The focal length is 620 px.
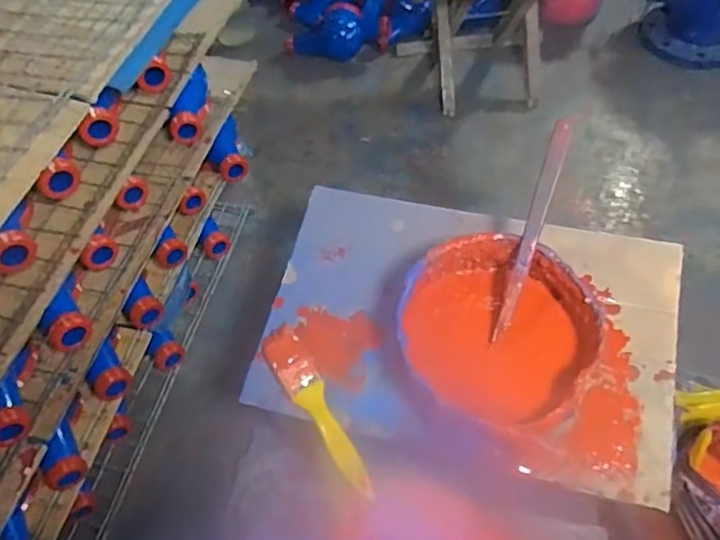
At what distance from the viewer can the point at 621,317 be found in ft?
1.917

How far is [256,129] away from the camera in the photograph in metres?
1.176

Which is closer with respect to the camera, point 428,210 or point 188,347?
point 428,210

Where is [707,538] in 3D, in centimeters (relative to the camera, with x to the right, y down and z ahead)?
(35.5, 27.4, 64.1)

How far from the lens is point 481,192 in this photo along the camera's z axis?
102.5cm

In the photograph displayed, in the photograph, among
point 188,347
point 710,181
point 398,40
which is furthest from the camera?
point 398,40

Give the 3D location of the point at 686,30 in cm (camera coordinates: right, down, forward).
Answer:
(61.0, -44.7, 116.2)

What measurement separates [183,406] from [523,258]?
0.533m

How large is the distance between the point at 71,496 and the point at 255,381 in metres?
0.278

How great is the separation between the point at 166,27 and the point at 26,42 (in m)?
0.145

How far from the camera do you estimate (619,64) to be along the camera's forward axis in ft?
3.941

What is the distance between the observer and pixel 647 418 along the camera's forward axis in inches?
21.24

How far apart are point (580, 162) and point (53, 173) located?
0.815 metres

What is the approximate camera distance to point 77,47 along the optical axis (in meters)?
0.646

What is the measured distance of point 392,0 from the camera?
4.120ft

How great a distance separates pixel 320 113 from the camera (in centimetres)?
119.0

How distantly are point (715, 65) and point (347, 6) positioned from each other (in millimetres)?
704

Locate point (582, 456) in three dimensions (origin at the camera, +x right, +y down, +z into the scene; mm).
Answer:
(188, 158, 529)

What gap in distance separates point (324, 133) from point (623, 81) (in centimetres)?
57.0

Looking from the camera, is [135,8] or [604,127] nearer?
[135,8]

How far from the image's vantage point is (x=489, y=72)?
1181mm

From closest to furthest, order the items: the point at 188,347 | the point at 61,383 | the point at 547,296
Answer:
the point at 547,296
the point at 61,383
the point at 188,347

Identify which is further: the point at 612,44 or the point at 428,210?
the point at 612,44
